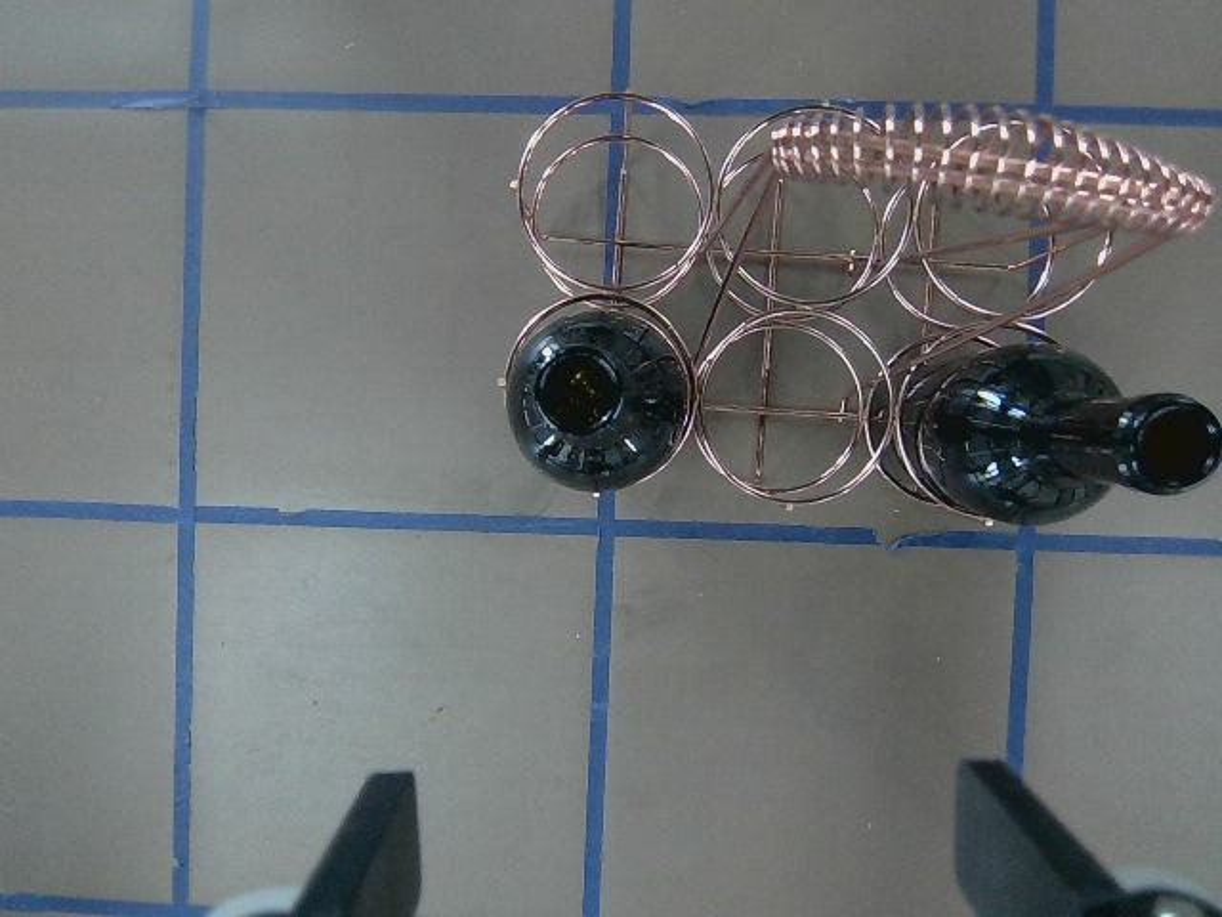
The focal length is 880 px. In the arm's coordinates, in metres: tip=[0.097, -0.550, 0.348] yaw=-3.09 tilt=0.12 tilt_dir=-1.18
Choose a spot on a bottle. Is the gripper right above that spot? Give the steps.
Bottle: pixel (1020, 434)
Going straight down, the gripper lands at: (664, 572)
Gap right in the image ≈ 0.128 m
Gap up in the image ≈ 0.068 m
Image right, in the arm's axes = (cos(yaw), sin(yaw)) = (cos(-3.09), sin(-3.09)) = (-0.999, -0.052)
Image up, in the arm's axes = (-sin(yaw), cos(yaw)) = (0.052, -0.999)
Move = gap right × image right + gap up × image up = 0.128 × (-0.999, -0.052) + 0.068 × (0.052, -0.999) = (-0.124, -0.075) m
Goal = tip + move = (0.097, -0.550) + (-0.124, -0.075) = (-0.027, -0.625) m
Length of the move = √((-0.124)² + (-0.075)²) = 0.145 m
Lined up (within 0.02 m)? 0.145 ≥ 0.02, so no
